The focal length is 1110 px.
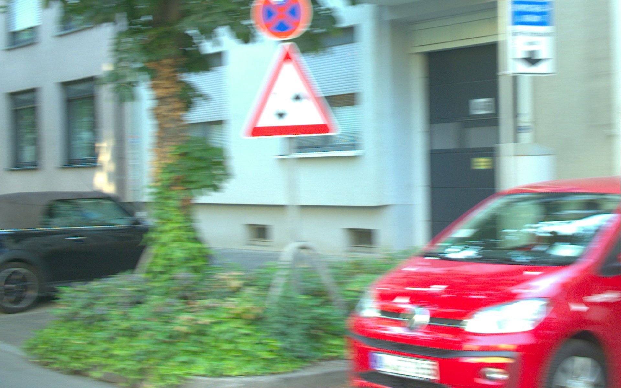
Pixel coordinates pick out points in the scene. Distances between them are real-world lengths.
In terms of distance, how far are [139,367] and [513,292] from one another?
319 centimetres

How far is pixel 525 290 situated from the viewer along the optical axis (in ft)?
21.2

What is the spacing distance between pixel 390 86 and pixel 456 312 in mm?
10018

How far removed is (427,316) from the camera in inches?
263

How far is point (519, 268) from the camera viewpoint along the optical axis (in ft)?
22.3

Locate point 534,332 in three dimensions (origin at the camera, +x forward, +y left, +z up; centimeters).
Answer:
(639, -130, -81)

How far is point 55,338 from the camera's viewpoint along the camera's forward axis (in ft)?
32.1

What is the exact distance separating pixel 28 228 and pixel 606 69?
7226 mm

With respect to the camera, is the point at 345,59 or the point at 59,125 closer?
the point at 345,59

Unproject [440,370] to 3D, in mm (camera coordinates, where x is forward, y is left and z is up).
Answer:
(6278, -746, -1015)

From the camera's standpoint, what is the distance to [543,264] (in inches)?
266

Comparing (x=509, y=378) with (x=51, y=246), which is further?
(x=51, y=246)

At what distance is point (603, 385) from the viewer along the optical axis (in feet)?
20.8

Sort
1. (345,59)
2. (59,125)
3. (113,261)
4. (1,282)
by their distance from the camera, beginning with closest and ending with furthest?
1. (1,282)
2. (113,261)
3. (345,59)
4. (59,125)

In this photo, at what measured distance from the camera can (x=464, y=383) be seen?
624 centimetres

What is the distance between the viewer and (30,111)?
28130mm

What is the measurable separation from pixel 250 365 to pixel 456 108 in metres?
9.00

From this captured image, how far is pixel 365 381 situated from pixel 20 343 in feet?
17.1

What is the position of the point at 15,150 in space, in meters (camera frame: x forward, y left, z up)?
(28.20, 7.46, 0.99)

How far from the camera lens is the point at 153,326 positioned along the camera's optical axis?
8525 mm

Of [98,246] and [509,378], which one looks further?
[98,246]

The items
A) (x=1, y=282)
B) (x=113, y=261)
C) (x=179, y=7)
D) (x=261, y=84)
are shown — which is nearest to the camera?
(x=179, y=7)

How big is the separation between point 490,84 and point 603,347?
371 inches
